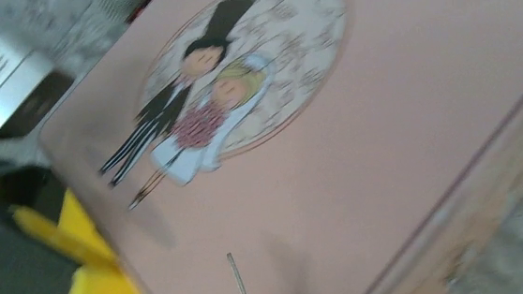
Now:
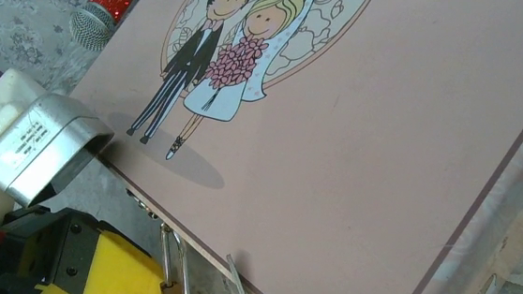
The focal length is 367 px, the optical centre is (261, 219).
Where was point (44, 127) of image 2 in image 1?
moved
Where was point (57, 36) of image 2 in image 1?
[72, 2]
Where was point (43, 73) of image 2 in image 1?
[55, 38]
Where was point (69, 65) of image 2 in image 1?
[87, 32]
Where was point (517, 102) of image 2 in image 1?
out of view
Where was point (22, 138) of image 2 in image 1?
moved
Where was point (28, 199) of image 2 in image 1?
moved
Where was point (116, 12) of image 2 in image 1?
out of view
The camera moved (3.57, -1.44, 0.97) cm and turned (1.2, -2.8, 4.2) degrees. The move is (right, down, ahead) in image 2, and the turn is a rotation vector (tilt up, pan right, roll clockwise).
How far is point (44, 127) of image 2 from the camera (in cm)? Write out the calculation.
Match in image 1: it moved, so can't triangulate
Depth ≈ 13.8 cm
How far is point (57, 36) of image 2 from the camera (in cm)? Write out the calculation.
Match in image 1: (72, 2)
Lens distortion: small
With the camera's turn undone = (72, 2) rotated by (-1.2, 2.8, -4.2) degrees = (82, 31)
Shift in x = 82 − 57 = 25 px
Pixels from centre = 82 − 261 = -179 px
Depth = (focal length × move right − pixels from centre × move ahead) / shift = (367 × 3.57 − (-179) × 0.97) / 25 = (1310.19 − (-173.63)) / 25 = 1483.82 / 25 = 59.4 cm
